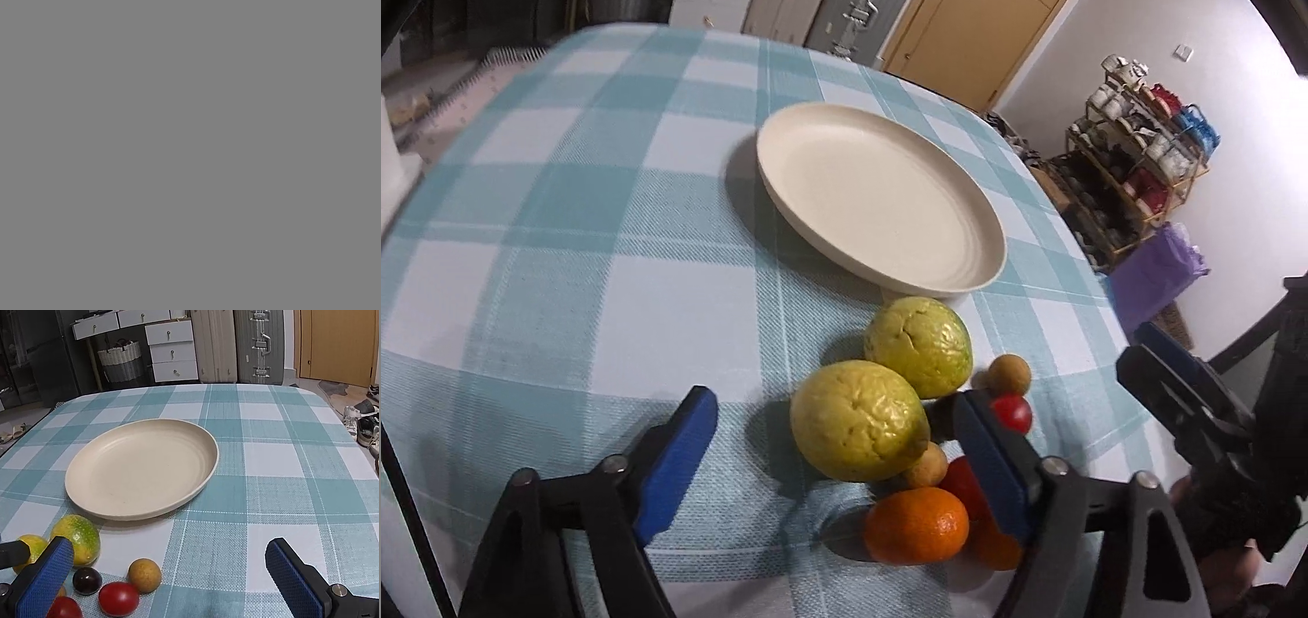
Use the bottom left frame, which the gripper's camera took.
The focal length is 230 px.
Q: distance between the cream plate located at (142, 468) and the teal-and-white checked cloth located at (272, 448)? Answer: 7.3 in
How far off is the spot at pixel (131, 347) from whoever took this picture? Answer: 63.4 in
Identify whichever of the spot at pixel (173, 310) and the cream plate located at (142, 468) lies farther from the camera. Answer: The spot at pixel (173, 310)
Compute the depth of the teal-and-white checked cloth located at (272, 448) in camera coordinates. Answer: 12.8 in
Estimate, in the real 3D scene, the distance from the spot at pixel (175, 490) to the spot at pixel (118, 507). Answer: 2.6 in
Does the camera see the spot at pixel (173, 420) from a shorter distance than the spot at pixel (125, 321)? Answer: Yes
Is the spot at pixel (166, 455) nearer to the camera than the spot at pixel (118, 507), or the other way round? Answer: The spot at pixel (118, 507)
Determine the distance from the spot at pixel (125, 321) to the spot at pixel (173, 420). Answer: 60.0 in
